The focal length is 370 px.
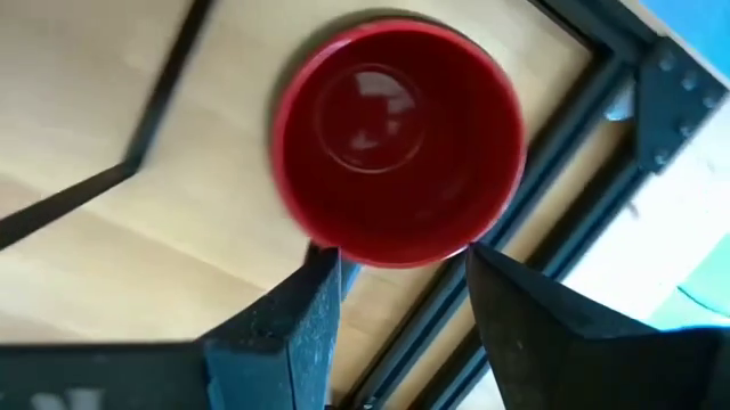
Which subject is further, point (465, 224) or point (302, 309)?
point (465, 224)

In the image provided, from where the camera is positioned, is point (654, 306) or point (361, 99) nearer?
point (361, 99)

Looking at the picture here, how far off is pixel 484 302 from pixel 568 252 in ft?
0.665

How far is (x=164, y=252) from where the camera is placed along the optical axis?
0.804 feet

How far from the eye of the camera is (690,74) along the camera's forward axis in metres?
0.212

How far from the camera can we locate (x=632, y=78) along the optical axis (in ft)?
0.705

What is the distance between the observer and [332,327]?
93mm

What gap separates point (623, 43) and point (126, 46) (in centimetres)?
27.9

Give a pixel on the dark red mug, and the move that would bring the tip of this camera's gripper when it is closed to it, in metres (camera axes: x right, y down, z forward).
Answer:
(397, 141), offset (0.009, -0.056, 0.113)

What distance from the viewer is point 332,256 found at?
0.321ft

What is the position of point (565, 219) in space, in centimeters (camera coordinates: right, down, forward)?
(14.0, 1.0, 25.9)

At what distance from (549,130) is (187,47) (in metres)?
0.222

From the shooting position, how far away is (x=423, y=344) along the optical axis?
10.72 inches

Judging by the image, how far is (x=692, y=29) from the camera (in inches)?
8.93

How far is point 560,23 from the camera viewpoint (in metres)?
0.217

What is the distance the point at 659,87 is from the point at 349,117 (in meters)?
0.182

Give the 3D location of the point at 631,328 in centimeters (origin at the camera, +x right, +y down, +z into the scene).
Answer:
(4.5, 2.1, 6.2)

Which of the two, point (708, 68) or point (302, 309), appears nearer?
point (302, 309)
